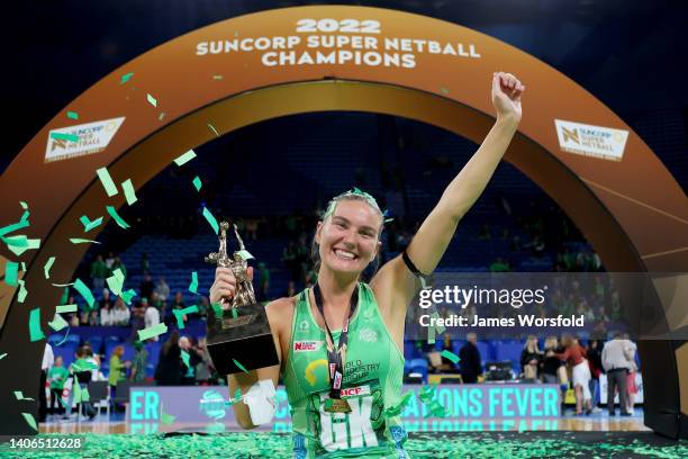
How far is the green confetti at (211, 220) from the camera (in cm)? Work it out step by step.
Edges: (203, 207), (219, 230)
Physical size ≈ 12.0 cm
Size in pixels = √((219 - 203)² + (230 - 207)²) = 28 px
Focal length ≈ 770 px
Depth = focal length × physical size / size in pixels = 770 × 12.0 / 28 = 330.0 cm
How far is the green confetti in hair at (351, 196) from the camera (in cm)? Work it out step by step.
Edges: (322, 213), (393, 219)
Physical size ≈ 27.4 cm
Size in pixels = √((393 - 322)² + (219 - 213)²) = 71 px
Depth = focal length × physical size / size in pixels = 770 × 27.4 / 71 = 297.2 cm
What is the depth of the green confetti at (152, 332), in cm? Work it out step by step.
Edges: (138, 337), (167, 327)
Physical size ≈ 14.2 cm
Size in pixels = √((167 - 138)² + (337 - 327)²) = 31 px
Depth = focal length × physical size / size in pixels = 770 × 14.2 / 31 = 352.7 cm
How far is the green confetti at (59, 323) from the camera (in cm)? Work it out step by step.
Edges: (54, 313), (68, 327)
Physical size ≈ 13.4 cm
Size in pixels = √((68 - 54)² + (327 - 313)²) = 20 px
Depth = focal length × physical size / size in pixels = 770 × 13.4 / 20 = 515.9 cm
